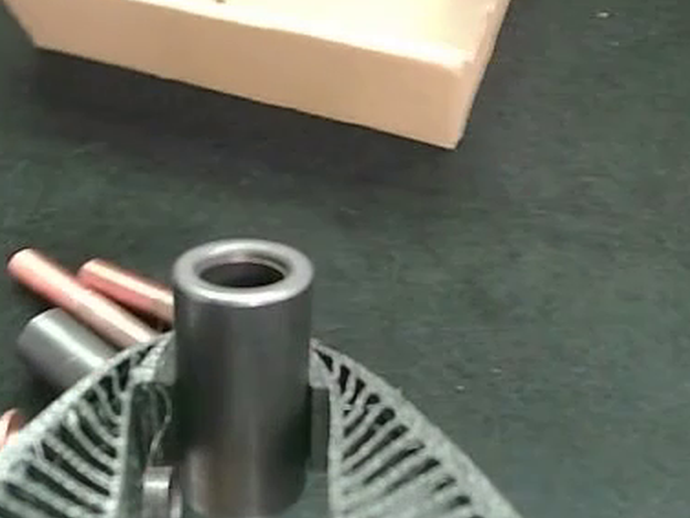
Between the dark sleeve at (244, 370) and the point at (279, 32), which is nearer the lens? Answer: That's the dark sleeve at (244, 370).
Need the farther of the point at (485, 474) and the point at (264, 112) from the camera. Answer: That would be the point at (264, 112).
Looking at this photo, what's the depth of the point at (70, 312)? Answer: Estimated at 0.243m.
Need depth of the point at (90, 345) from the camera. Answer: Depth: 0.234m.
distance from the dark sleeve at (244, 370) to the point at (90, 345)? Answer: Roughly 0.135m.
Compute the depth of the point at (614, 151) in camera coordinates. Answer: The point at (614, 151) sits about 0.264m away.
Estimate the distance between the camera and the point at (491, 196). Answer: Roughly 0.260m.
